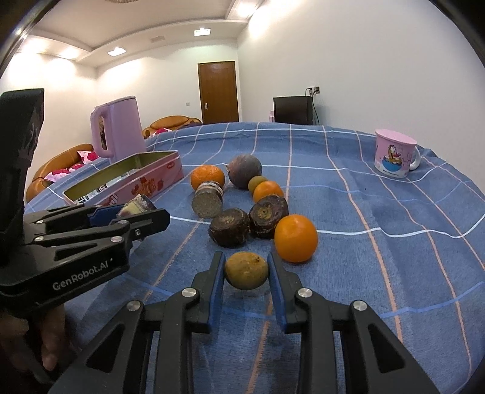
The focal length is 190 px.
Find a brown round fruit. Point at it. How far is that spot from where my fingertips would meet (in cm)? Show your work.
Where the fingertips would meet: pixel (246, 259), depth ≈ 12.9 cm
Brown round fruit: pixel (245, 167), depth ≈ 23.9 cm
Forward = object depth − fingertip depth = 23.9 − 12.9 = 11.0 cm
Right of the fingertips ≈ 0.0 cm
Down from the fingertips ≈ -9.0 cm
Total distance = √(forward² + right² + down²) = √(11.0² + 0.0² + (-9.0)²) = 14.2 cm
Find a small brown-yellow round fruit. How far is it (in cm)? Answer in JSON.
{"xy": [246, 270], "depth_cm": 10.2}
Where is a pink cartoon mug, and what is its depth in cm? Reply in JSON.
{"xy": [394, 148], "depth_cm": 25.9}
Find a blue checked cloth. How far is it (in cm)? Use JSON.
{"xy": [401, 245], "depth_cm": 13.4}
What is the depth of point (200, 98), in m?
3.726
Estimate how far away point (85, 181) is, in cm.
25.3
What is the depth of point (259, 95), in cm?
282.1
